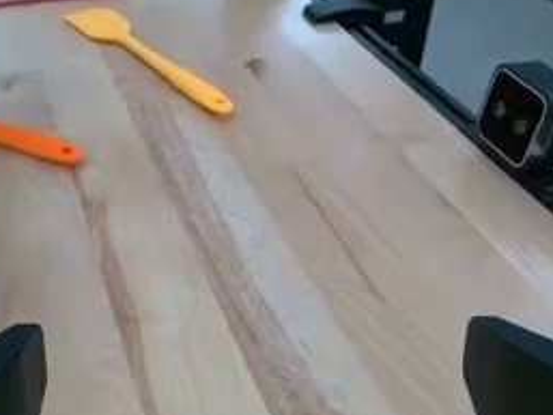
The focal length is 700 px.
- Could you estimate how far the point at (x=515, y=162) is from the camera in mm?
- 392 mm
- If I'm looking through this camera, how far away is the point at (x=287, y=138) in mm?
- 421 mm
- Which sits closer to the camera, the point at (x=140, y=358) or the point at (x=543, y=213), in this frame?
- The point at (x=140, y=358)
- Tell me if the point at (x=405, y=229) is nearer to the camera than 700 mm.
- Yes
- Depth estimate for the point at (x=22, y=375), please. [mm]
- 91 mm
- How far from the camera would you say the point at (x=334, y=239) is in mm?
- 352 mm
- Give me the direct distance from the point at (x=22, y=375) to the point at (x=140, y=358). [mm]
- 202 mm
